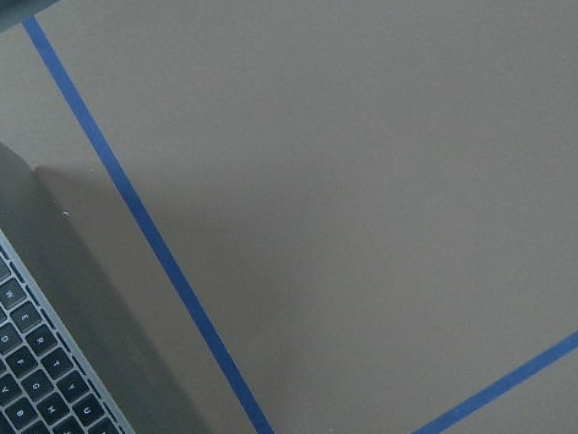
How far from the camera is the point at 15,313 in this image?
37.9cm

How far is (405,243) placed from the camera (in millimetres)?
419

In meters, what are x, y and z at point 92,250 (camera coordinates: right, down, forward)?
(-0.139, 0.024, 0.397)

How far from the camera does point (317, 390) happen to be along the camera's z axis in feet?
1.35

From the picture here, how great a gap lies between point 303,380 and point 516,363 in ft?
0.51

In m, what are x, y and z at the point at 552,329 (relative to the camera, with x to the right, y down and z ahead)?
(0.191, 0.081, 0.427)

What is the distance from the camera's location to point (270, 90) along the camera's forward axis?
414 millimetres

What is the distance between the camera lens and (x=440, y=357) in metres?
0.42

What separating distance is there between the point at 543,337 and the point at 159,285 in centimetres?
28.0

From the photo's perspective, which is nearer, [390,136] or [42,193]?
[42,193]

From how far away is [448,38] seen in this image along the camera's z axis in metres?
0.43

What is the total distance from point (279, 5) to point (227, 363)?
26.3 cm

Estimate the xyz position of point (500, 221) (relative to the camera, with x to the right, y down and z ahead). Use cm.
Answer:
(15.4, 0.3, 42.6)

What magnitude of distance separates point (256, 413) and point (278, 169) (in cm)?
17.5

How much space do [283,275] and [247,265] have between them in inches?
1.05

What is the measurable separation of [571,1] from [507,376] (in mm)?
282

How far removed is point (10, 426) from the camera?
37.7 cm

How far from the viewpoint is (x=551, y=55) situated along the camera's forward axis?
0.43 metres

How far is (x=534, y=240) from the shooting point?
0.43 meters

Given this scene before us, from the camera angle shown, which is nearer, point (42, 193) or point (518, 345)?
point (42, 193)

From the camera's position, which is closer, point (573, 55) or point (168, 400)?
point (168, 400)
